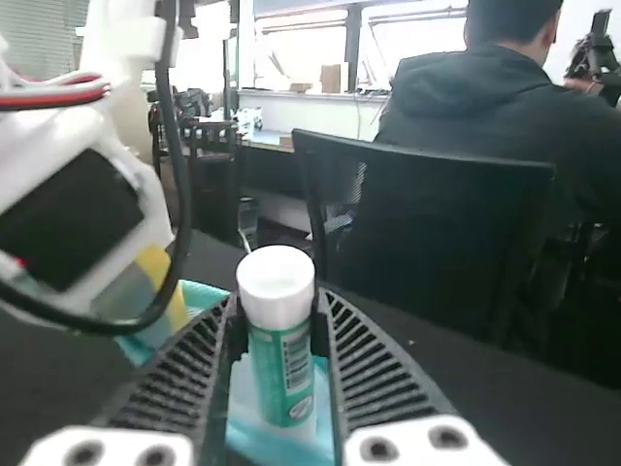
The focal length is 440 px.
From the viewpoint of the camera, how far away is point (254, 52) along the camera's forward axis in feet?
9.96

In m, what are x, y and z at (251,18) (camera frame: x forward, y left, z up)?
(2.981, 0.356, 1.413)

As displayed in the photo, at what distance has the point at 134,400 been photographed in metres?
0.09

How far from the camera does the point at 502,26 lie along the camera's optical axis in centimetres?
72.0

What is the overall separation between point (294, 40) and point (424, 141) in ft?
7.93

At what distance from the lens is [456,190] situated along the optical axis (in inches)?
24.18

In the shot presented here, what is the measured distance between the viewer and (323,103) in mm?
2658

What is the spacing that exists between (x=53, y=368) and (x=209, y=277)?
0.20 meters

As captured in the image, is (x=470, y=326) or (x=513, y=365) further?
(x=470, y=326)

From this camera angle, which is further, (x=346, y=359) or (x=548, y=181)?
(x=548, y=181)

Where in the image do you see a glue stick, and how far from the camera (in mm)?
(279, 360), 131 mm

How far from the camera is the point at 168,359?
0.10 meters

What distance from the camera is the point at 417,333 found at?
432mm

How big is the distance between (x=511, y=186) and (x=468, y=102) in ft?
0.62

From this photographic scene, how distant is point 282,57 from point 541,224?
2.68 m

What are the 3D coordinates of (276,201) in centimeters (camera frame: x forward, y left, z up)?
(245.4, 16.0, 15.3)

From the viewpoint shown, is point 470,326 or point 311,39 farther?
point 311,39

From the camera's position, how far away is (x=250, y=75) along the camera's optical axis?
10.090 ft
